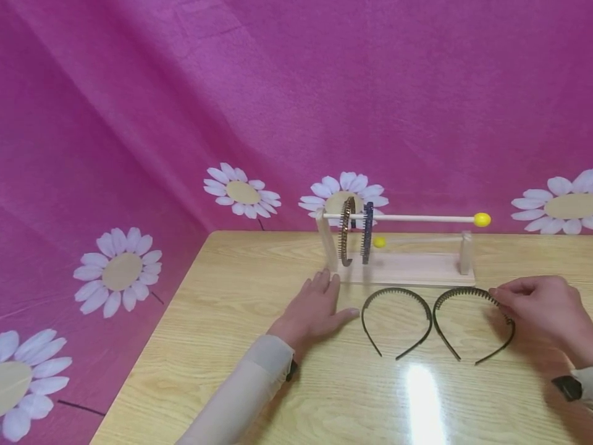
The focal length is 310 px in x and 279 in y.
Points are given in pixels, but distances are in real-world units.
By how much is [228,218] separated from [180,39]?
1.510ft

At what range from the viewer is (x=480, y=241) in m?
0.61

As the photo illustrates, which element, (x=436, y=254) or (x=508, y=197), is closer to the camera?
(x=508, y=197)

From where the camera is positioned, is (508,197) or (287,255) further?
(287,255)

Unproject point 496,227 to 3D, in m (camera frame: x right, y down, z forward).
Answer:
(0.394, 0.011, 0.598)

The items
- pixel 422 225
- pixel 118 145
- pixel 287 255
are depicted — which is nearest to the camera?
pixel 118 145

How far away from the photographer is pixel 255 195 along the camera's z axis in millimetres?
691

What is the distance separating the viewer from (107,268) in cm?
54.5

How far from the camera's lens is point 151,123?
56.9 cm

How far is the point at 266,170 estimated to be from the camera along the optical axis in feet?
1.94

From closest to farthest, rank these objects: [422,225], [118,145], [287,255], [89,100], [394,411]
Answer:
[394,411]
[89,100]
[118,145]
[422,225]
[287,255]

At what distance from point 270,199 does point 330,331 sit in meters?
0.33

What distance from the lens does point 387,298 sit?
0.58 m

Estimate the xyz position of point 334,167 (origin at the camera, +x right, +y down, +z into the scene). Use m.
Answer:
(0.071, -0.114, 0.575)

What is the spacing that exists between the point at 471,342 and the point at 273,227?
49.2cm

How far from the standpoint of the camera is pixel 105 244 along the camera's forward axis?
1.747 ft

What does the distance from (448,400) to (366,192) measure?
40.0cm

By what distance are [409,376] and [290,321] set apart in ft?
0.69

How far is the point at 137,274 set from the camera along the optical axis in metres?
0.61

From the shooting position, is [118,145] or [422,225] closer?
[118,145]

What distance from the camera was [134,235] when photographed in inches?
23.31

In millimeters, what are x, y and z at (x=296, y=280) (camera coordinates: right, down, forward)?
(0, 140, 675)

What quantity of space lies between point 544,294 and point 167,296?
2.265 ft
